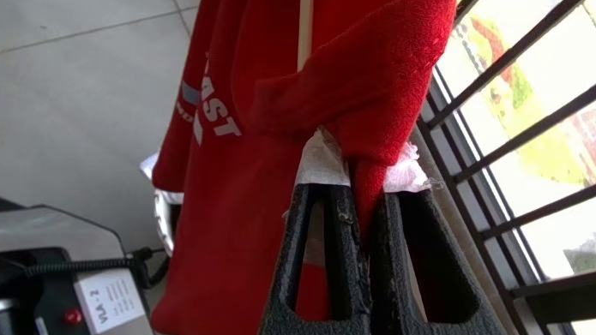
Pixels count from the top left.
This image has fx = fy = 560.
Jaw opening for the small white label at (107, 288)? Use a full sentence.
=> Width-wise, the small white label at (107, 288) comes in at 9.3 centimeters.
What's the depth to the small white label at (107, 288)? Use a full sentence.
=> The estimated depth of the small white label at (107, 288) from the camera is 98.2 centimeters.
